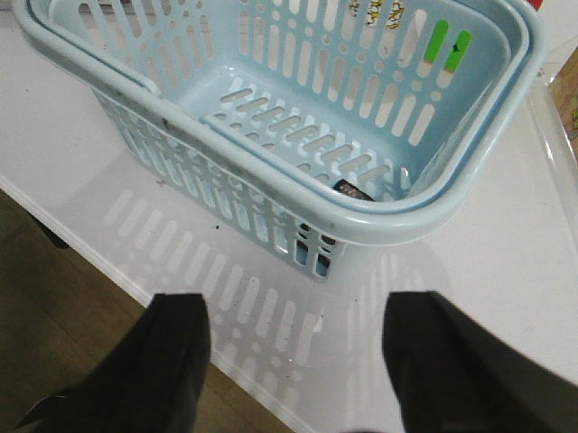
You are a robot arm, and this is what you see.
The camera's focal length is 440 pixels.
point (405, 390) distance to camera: 9.4 cm
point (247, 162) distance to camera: 22.9 cm
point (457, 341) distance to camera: 9.1 cm
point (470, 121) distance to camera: 26.2 cm
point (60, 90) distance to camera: 48.7 cm
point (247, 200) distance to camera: 32.0 cm
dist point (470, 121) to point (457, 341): 20.1 cm
